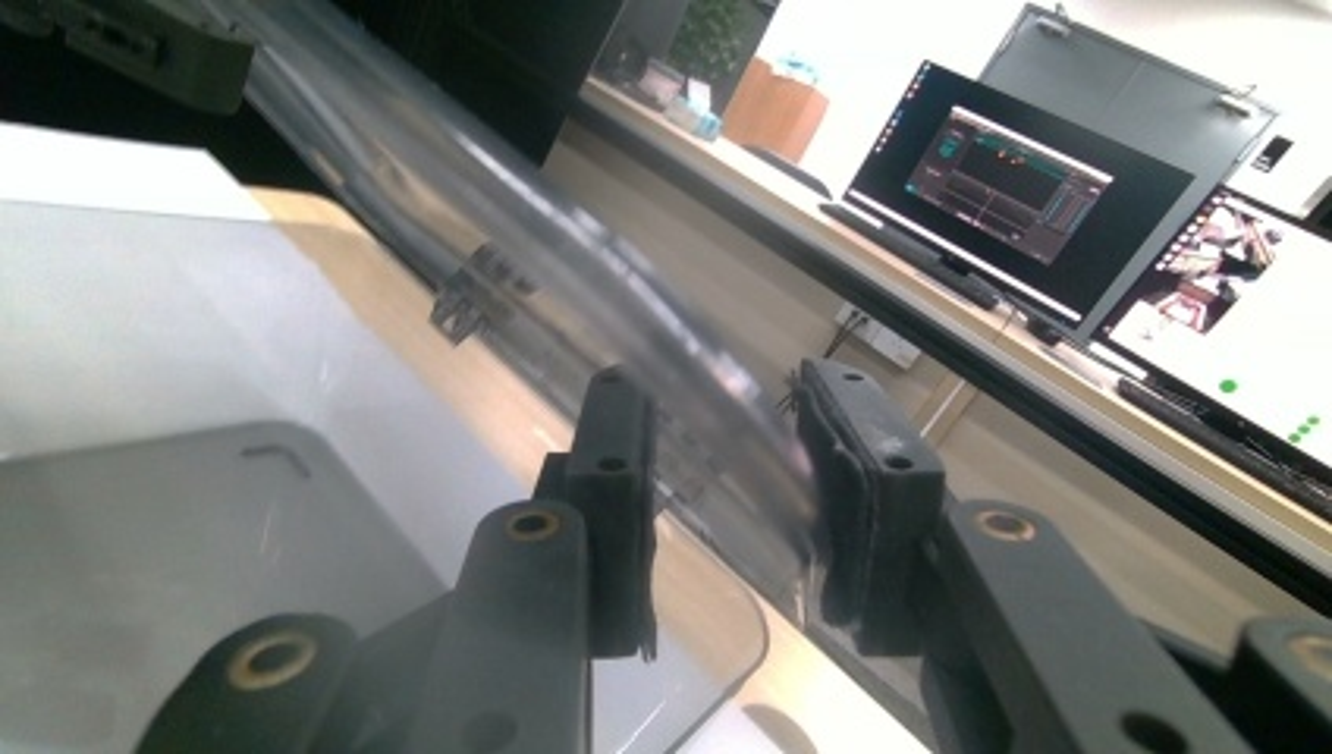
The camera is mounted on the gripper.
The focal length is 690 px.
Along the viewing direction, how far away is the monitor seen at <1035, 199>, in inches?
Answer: I'd estimate 57.0 in.
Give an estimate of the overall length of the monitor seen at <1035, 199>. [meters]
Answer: 0.585 m or so.
